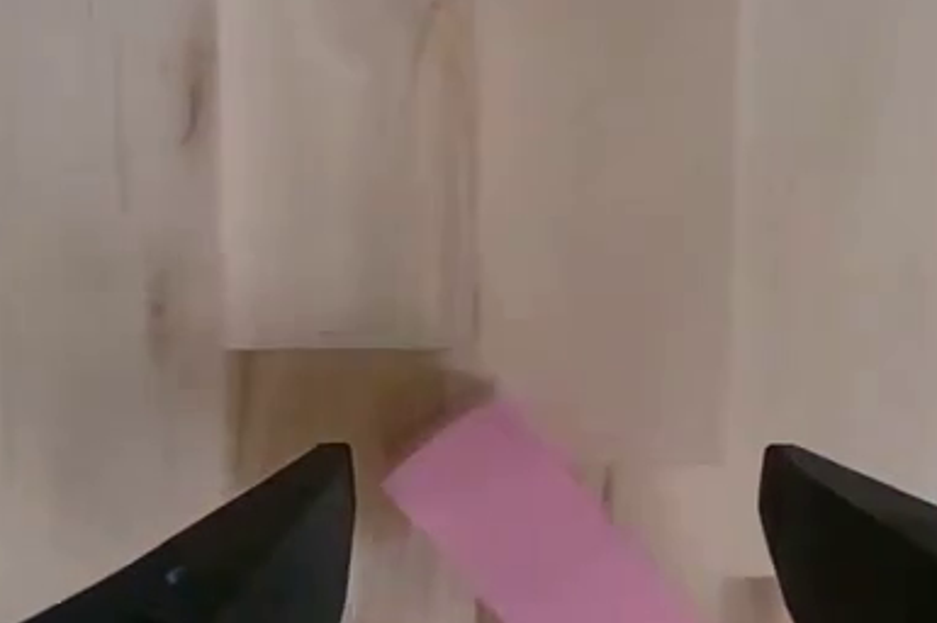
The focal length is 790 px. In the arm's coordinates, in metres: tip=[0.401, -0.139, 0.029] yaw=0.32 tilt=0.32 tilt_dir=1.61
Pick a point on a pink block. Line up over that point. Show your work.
Pink block: pixel (560, 590)
Spot straight below the gripper: (548, 438)
Offset right in the image ≈ 0.002 m
Offset up in the image ≈ -0.027 m
Image right, in the arm's axes = (cos(yaw), sin(yaw)) = (cos(0.32), sin(0.32)) = (0.949, 0.315)
Image up, in the arm's axes = (-sin(yaw), cos(yaw)) = (-0.315, 0.949)
Move = offset right × image right + offset up × image up = 0.002 × (0.949, 0.315) + (-0.027) × (-0.315, 0.949) = (0.010, -0.025) m
Target = tip + move = (0.401, -0.139) + (0.010, -0.025) = (0.411, -0.164) m
Length of the move = √(0.010² + (-0.025)²) = 0.027 m
Already lined up (within 0.02 m)? 0.027 ≥ 0.02, so no
